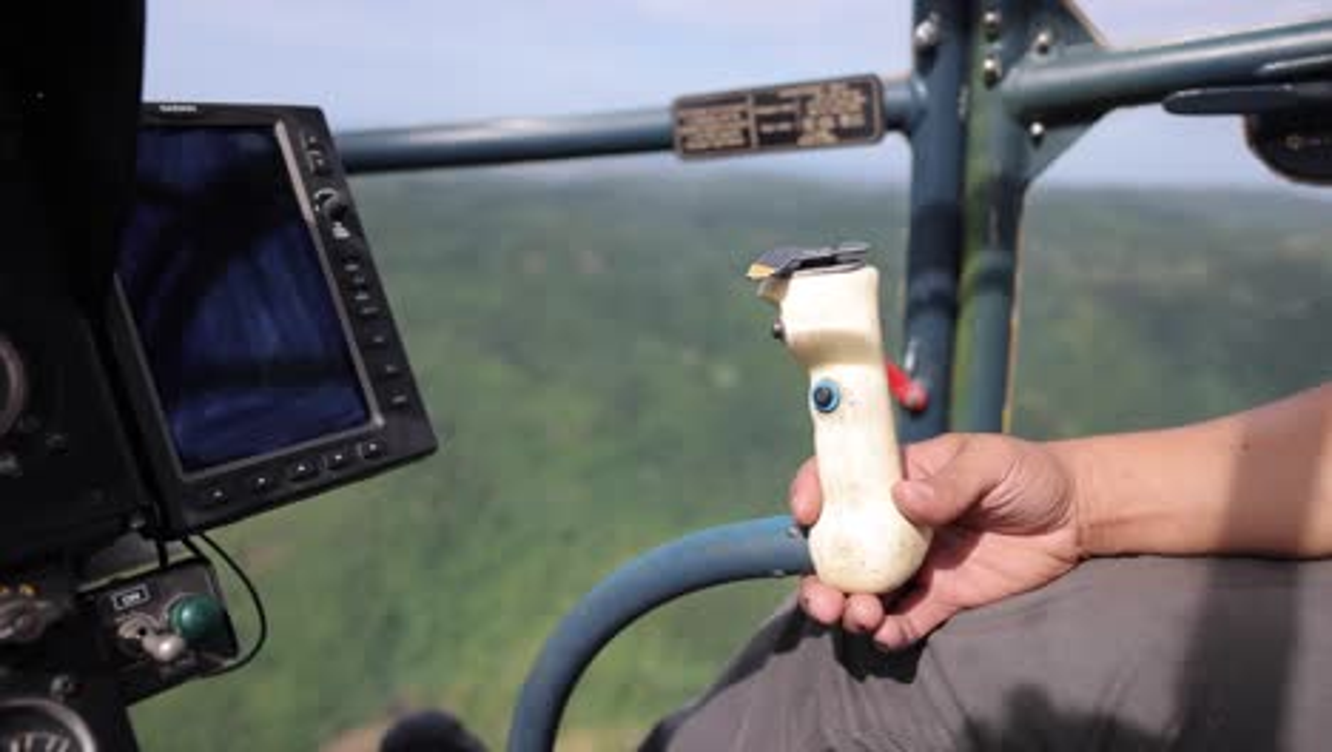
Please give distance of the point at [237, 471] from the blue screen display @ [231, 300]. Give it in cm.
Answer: ~9 cm
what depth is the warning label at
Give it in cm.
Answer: It's roughly 90 cm from the lens.
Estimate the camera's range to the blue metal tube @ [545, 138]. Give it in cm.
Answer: I'd say 98 cm.
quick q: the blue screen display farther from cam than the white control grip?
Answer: Yep.
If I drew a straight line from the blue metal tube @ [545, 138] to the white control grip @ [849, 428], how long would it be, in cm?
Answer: Estimated: 48 cm.
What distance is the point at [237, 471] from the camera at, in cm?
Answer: It's 66 cm away.
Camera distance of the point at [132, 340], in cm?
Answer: It's about 64 cm away.
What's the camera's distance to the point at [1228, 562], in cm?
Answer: Roughly 61 cm.
